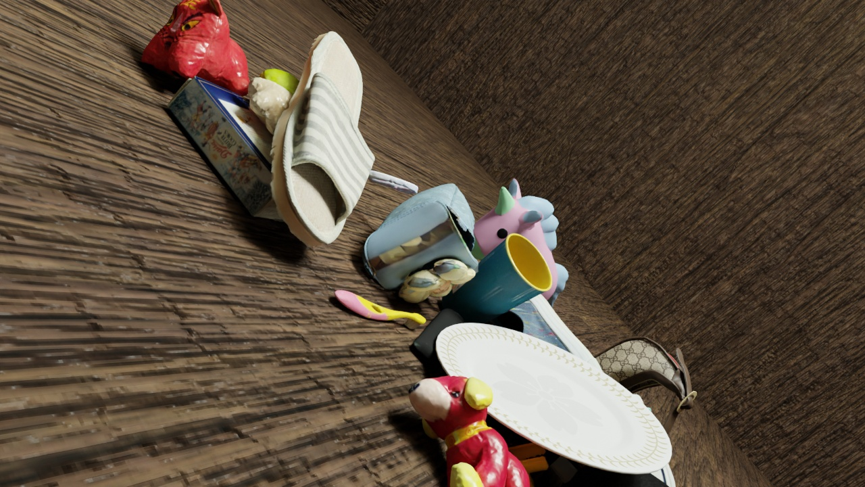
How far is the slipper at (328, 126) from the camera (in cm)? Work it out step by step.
Edge pixels: (358, 64), (288, 228)
Real size across the line of sight ≈ 17.1 cm
Size in pixels = √((358 − 288)² + (228 − 64)²) = 178 px
Focal length ≈ 620 px
Depth = focal length × real size / size in pixels = 620 × 17.1 / 178 = 59.6 cm
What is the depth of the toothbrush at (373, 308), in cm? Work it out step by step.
Edge pixels: (334, 294), (424, 324)
Real size across the line of sight ≈ 9.0 cm
Size in pixels = √((424 − 334)² + (324 − 294)²) = 95 px
Depth = focal length × real size / size in pixels = 620 × 9.0 / 95 = 58.7 cm
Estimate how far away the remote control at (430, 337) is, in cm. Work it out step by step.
Edge pixels: (448, 308), (426, 376)
Real size across the line of sight ≈ 7.7 cm
Size in pixels = √((448 − 426)² + (376 − 308)²) = 71 px
Depth = focal length × real size / size in pixels = 620 × 7.7 / 71 = 67.2 cm
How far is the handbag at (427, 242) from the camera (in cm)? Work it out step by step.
Edge pixels: (363, 246), (475, 222)
Real size across the line of sight ≈ 13.2 cm
Size in pixels = √((475 − 363)² + (246 − 222)²) = 115 px
Depth = focal length × real size / size in pixels = 620 × 13.2 / 115 = 71.2 cm
